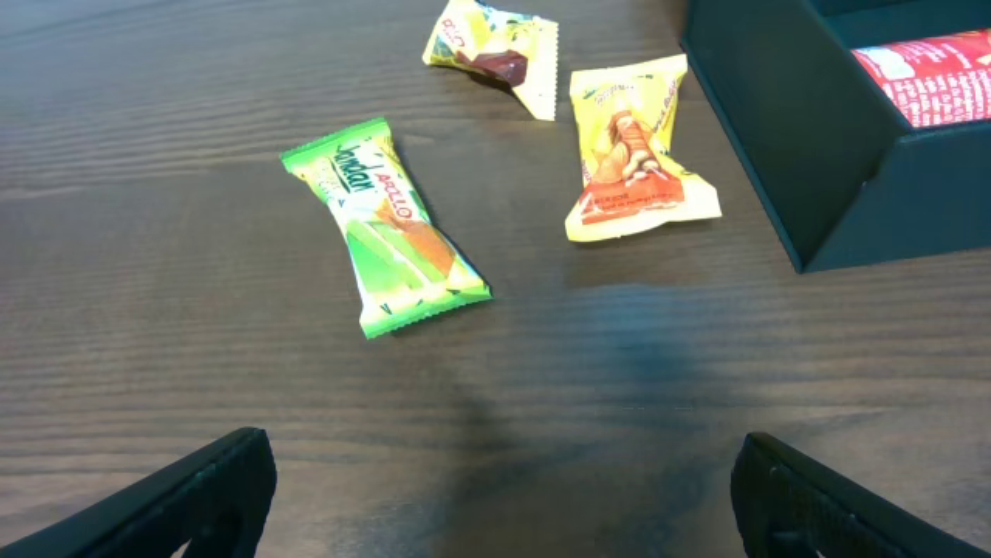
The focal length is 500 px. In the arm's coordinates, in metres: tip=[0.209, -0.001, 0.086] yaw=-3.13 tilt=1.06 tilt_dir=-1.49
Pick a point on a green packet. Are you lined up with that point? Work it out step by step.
Green packet: pixel (418, 278)
Going straight down, the gripper lands at: (528, 535)
Gap right in the picture ≈ -0.042 m
Gap up in the picture ≈ 0.094 m
Picture right, in the arm's axes = (cos(yaw), sin(yaw)) = (cos(-3.13), sin(-3.13)) = (-1.000, -0.012)
Picture up, in the arm's axes = (-sin(yaw), cos(yaw)) = (0.012, -1.000)
Move = gap right × picture right + gap up × picture up = -0.042 × (-1.000, -0.012) + 0.094 × (0.012, -1.000) = (0.043, -0.093) m
New position = tip + move = (0.209, -0.001) + (0.043, -0.093) = (0.252, -0.094) m
Length of the move = √(0.043² + (-0.093)²) = 0.102 m
Lined up (within 0.02 m)? 0.102 ≥ 0.02, so no
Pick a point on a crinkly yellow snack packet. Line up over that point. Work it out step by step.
Crinkly yellow snack packet: pixel (497, 44)
Going straight down, the gripper lands at: (528, 535)
Gap right in the picture ≈ -0.008 m
Gap up in the picture ≈ 0.250 m
Picture right, in the arm's axes = (cos(yaw), sin(yaw)) = (cos(-3.13), sin(-3.13)) = (-1.000, -0.012)
Picture up, in the arm's axes = (-sin(yaw), cos(yaw)) = (0.012, -1.000)
Move = gap right × picture right + gap up × picture up = -0.008 × (-1.000, -0.012) + 0.250 × (0.012, -1.000) = (0.011, -0.250) m
New position = tip + move = (0.209, -0.001) + (0.011, -0.250) = (0.220, -0.251) m
Length of the move = √(0.011² + (-0.250)²) = 0.250 m
Lined up before moving (within 0.02 m)? 0.250 ≥ 0.02, so no
